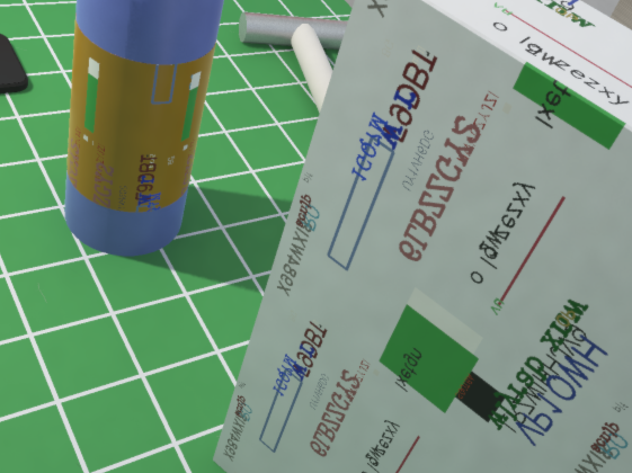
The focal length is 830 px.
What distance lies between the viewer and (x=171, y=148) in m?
0.488

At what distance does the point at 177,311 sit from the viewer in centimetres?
52.0

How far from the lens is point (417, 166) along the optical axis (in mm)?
274

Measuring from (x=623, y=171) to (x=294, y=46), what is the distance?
0.544 metres

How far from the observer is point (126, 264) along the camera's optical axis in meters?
0.537

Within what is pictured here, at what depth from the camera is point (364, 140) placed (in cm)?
28.3

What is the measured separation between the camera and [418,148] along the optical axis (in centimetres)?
27.0

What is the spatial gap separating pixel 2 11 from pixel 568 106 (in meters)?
0.585

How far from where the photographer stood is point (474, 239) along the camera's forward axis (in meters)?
0.273

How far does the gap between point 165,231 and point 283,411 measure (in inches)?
7.57

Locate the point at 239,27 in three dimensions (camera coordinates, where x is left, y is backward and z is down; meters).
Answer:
(0.069, -0.752, -0.190)

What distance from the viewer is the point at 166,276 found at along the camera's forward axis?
0.537 m

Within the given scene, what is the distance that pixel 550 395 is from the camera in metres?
0.283

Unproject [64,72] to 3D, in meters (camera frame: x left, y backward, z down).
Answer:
(0.196, -0.656, -0.128)

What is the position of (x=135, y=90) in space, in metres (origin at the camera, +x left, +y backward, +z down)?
(0.097, -0.450, -0.078)
